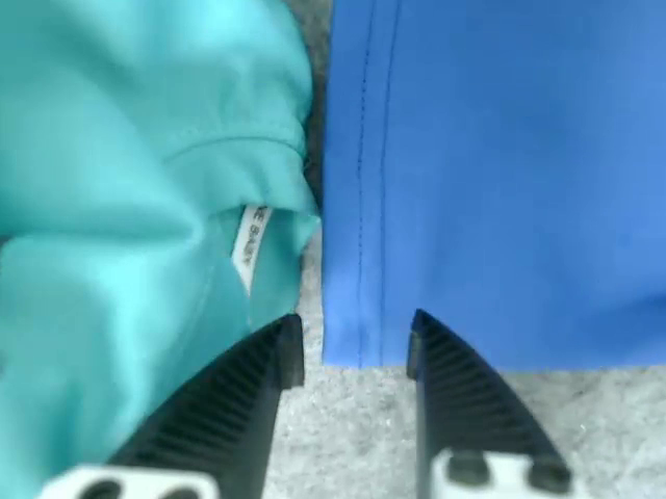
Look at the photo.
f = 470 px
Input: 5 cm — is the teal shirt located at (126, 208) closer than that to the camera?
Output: no
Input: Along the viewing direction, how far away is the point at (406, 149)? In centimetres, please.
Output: about 14.8 cm
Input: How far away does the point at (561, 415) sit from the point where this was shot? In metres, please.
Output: about 0.200 m
